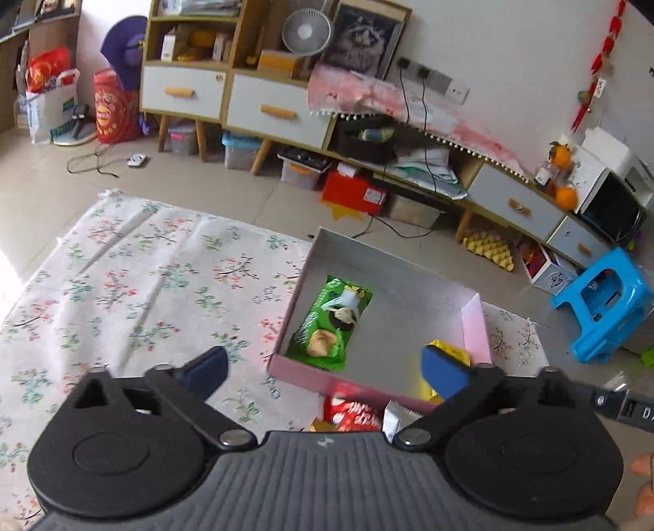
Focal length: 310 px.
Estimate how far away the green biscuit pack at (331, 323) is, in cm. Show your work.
Physical size ≈ 4.7 cm
Edges: (307, 314), (352, 332)
Size in pixels = √((352 − 307)² + (332 − 314)²) = 48 px
Depth = focal length × physical size ÷ size in pixels = 310 × 4.7 ÷ 48 = 30.4 cm
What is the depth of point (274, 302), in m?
0.337
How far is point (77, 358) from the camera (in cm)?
21.5
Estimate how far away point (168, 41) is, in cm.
72.2
